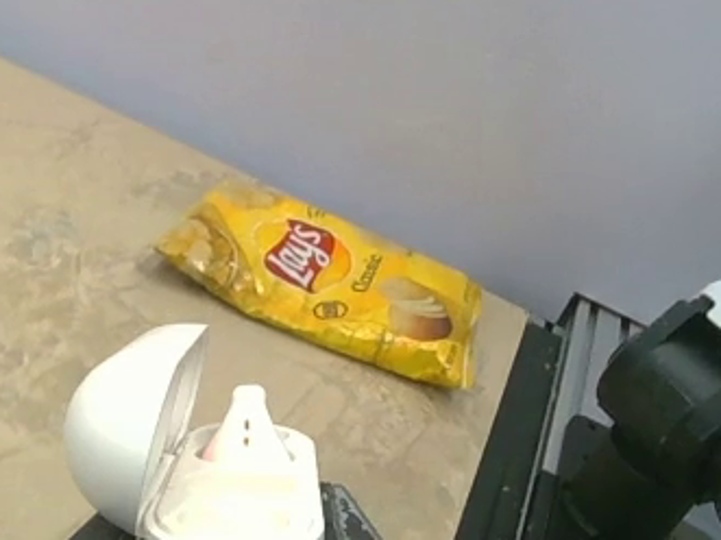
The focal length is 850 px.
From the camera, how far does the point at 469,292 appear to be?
0.695m

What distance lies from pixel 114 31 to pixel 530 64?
15.49 inches

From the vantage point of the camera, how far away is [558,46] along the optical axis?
28.09 inches

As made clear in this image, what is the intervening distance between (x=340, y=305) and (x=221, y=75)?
30.6 centimetres

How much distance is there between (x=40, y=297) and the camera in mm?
535

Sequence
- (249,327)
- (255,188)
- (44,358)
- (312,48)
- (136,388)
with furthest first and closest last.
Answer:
(312,48) > (255,188) > (249,327) > (44,358) > (136,388)

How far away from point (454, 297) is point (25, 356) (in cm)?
32.7

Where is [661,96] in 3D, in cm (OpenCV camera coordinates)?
(23.4, -13.4, 70.4)

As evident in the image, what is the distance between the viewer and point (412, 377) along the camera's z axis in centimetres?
59.3

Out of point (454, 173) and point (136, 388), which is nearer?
point (136, 388)

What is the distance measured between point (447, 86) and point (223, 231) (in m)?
0.248

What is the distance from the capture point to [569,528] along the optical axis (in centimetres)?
51.4

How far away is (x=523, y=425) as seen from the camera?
1.996ft

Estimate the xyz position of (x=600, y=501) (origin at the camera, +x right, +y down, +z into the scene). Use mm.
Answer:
(141, 137, 501)

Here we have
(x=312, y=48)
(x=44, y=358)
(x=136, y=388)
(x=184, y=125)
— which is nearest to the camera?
(x=136, y=388)

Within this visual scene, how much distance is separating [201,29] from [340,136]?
0.533ft

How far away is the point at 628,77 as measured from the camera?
0.706 m

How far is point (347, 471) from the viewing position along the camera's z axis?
19.75 inches

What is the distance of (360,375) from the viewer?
58.6 centimetres

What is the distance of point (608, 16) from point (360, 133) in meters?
0.226

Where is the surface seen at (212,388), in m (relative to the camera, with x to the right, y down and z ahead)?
(-0.092, 0.074, 0.519)

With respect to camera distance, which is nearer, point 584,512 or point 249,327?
point 584,512

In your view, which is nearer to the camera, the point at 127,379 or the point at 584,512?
the point at 127,379
